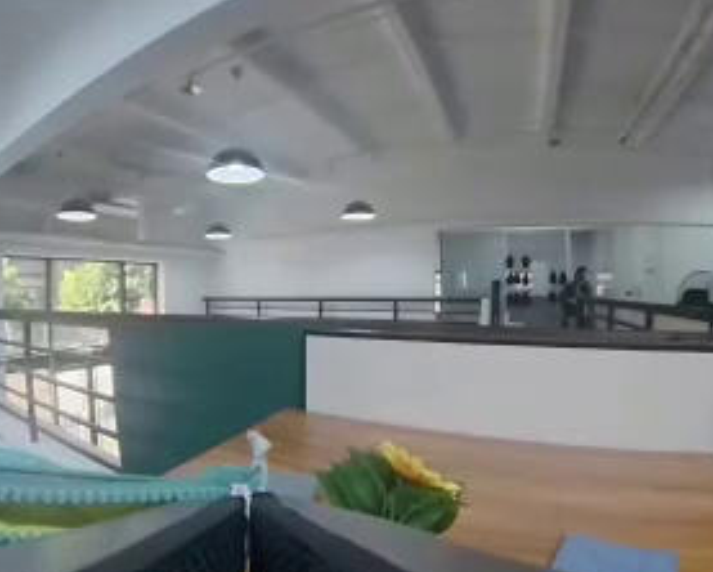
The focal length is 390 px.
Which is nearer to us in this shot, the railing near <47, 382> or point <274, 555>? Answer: point <274, 555>
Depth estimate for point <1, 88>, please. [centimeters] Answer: 196.3 cm
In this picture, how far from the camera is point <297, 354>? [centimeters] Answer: 99.9 cm
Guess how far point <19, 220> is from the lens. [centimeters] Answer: 344.3 cm
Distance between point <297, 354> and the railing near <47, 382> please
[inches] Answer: 79.2 in
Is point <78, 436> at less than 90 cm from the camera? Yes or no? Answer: no
